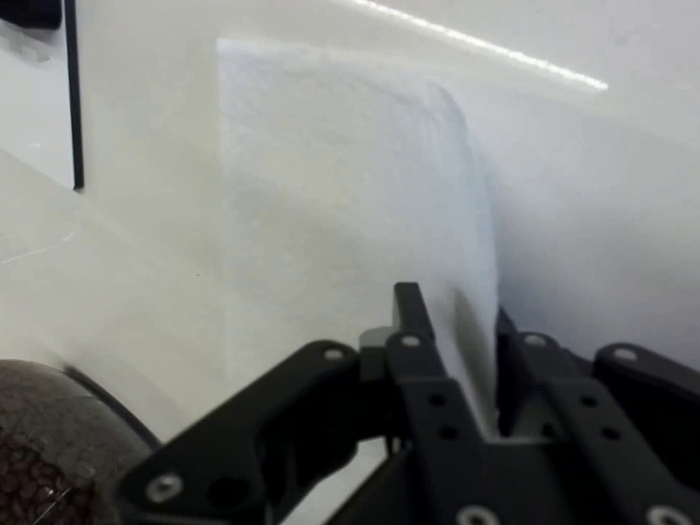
Pixel (298, 45) appears at a camera distance of 203mm.
The segment joining the paper towel located at (323, 197) and pixel (76, 343) has a length of 262mm.
Measured from the camera, the closer of pixel (403, 488) and the paper towel located at (323, 197) is pixel (403, 488).
The Euclidean distance from pixel (460, 299) to pixel (298, 45) measures 113mm.
